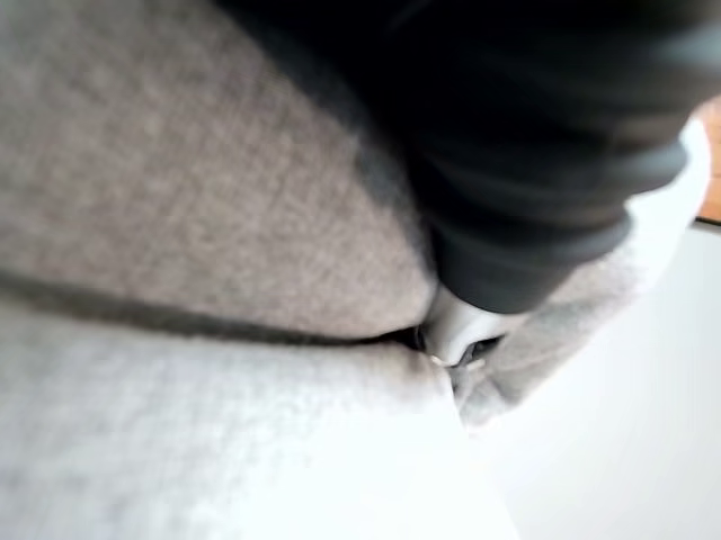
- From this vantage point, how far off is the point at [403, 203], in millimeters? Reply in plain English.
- The camera is separated from the point at [403, 203] by 68 millimeters.
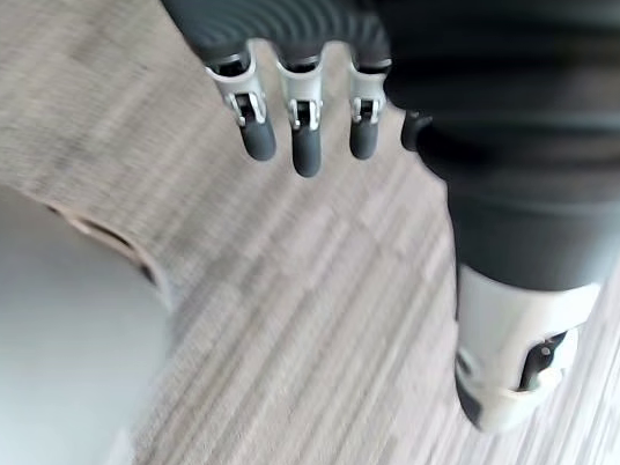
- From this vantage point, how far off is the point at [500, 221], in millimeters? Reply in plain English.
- The camera is separated from the point at [500, 221] by 63 millimeters.
